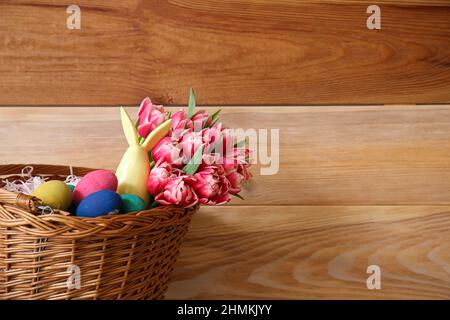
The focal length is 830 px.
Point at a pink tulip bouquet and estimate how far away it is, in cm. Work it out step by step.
Pixel: (192, 157)
Edge pixels: (139, 108), (241, 198)
Size in pixels = √((241 − 139)² + (198 − 108)²) = 136 px
True size ≈ 17.9 cm
Distance from the camera = focal length × true size / size in pixels = 830 × 17.9 / 136 = 109.2 cm
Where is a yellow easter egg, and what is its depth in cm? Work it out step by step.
Pixel: (54, 194)
Edge pixels: (36, 188), (71, 200)
Size in pixels = √((71 − 36)² + (200 − 188)²) = 37 px
True size ≈ 4.7 cm
Distance from the camera = focal length × true size / size in pixels = 830 × 4.7 / 37 = 105.4 cm
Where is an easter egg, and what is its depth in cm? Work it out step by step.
Pixel: (100, 204)
Edge pixels: (77, 209), (121, 199)
Size in pixels = √((121 − 77)² + (209 − 199)²) = 45 px
True size ≈ 5.6 cm
Distance from the camera = focal length × true size / size in pixels = 830 × 5.6 / 45 = 103.3 cm
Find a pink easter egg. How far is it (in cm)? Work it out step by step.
Pixel: (94, 184)
Edge pixels: (72, 194), (115, 175)
Size in pixels = √((115 − 72)² + (194 − 175)²) = 47 px
True size ≈ 6.1 cm
Distance from the camera = focal length × true size / size in pixels = 830 × 6.1 / 47 = 107.7 cm
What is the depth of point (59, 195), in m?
1.050
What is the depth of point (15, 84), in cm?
135.8
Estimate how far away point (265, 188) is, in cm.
139.5
